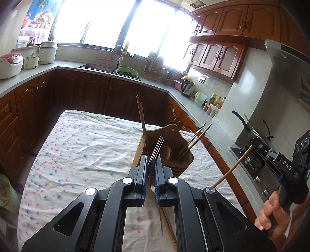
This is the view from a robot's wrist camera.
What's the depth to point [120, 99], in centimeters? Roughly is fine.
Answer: 137 cm
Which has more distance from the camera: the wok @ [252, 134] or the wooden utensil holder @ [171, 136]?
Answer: The wok
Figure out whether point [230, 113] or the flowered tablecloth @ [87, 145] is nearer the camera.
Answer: The flowered tablecloth @ [87, 145]
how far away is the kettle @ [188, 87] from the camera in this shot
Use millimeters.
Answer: 1489 mm
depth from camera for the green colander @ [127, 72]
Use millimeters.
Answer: 1501 mm
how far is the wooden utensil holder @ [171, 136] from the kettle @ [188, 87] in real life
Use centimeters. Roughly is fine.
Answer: 137 cm
